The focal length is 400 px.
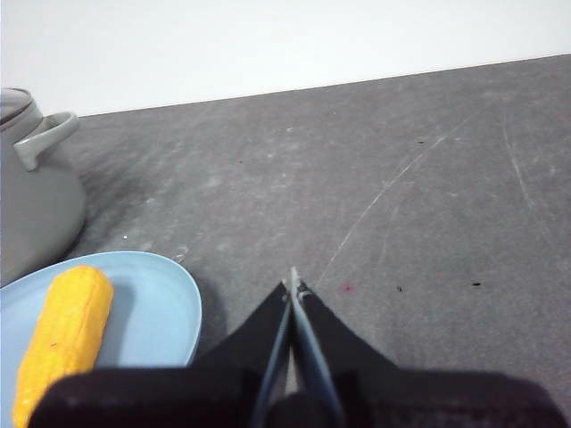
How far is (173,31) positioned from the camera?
27.62 inches

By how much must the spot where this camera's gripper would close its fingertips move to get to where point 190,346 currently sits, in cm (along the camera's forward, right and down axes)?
(12.0, -6.4, 5.8)

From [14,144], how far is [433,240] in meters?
0.344

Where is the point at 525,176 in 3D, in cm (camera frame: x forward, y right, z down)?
(38.9, 22.4, -3.5)

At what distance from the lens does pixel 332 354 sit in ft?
0.274

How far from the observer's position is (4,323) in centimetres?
31.0

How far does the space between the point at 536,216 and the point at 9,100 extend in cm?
48.7

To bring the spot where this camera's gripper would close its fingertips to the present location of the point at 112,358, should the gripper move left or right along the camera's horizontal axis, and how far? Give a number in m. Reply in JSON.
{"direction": "left", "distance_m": 0.121}

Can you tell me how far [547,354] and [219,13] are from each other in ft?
2.190

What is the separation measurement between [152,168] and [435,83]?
0.463 metres

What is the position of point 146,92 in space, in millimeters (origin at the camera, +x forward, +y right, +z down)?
(771, -278, -230)

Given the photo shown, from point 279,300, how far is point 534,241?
278 millimetres

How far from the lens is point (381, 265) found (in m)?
0.316

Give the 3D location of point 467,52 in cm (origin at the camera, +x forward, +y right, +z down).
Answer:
(67.9, 29.3, -27.0)

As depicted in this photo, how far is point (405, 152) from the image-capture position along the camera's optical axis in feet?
1.545

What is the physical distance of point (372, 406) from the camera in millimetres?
52

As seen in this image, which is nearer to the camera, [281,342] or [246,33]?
[281,342]

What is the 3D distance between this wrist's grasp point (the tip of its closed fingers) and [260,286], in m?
0.188

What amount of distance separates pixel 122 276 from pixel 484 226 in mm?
304

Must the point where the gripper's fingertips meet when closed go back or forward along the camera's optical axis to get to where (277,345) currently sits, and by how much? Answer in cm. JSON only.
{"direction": "back", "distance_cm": 4.2}

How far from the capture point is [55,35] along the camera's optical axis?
722mm

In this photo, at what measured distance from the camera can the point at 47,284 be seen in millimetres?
331

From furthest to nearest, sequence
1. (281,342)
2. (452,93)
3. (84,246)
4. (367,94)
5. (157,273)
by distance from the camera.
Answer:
(367,94) → (452,93) → (84,246) → (157,273) → (281,342)

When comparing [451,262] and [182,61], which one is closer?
[451,262]

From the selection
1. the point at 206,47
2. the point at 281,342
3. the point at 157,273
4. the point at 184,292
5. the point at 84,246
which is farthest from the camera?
the point at 206,47

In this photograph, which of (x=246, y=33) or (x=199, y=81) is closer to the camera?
(x=246, y=33)

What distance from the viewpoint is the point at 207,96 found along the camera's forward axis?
2.511ft
